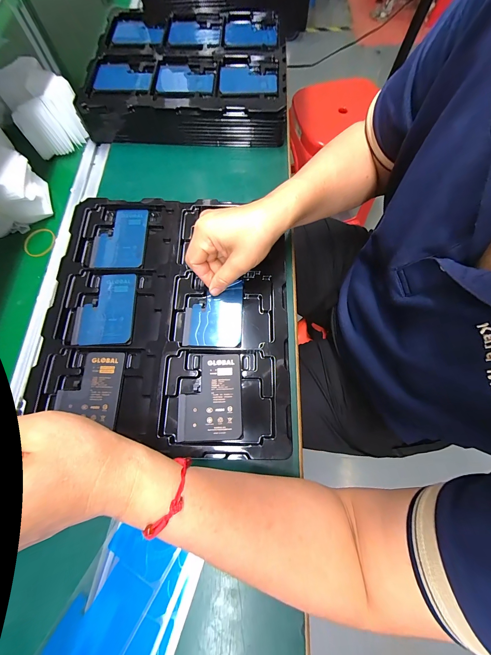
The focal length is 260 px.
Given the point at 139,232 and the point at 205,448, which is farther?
the point at 139,232

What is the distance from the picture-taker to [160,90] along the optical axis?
1.349 ft

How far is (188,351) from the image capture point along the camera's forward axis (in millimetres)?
294

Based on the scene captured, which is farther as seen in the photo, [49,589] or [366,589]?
[49,589]

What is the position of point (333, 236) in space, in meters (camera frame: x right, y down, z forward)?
(0.160, -0.166, 0.476)

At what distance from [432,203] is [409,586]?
0.28 meters

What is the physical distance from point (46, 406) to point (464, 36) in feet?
1.53

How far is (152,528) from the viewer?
174mm

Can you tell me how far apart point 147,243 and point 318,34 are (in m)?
2.11

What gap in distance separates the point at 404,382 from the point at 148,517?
0.798 ft

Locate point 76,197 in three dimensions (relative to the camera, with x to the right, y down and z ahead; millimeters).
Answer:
(-264, -202, 409)

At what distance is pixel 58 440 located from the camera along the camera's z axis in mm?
161

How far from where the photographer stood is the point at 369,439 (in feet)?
1.36

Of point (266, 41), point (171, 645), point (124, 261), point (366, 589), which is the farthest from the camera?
point (266, 41)

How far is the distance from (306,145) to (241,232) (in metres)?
0.77

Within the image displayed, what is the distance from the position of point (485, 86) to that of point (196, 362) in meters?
0.32

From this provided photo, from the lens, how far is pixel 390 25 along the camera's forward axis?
1.78 meters

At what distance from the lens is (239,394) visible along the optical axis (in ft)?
0.93

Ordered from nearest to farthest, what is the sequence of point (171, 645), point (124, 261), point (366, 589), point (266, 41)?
point (366, 589)
point (171, 645)
point (124, 261)
point (266, 41)

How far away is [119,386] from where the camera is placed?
0.28 m

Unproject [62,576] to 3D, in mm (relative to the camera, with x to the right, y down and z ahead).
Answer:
(-176, 239, 251)

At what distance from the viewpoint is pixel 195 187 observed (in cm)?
40.7

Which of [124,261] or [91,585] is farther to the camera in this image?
[124,261]
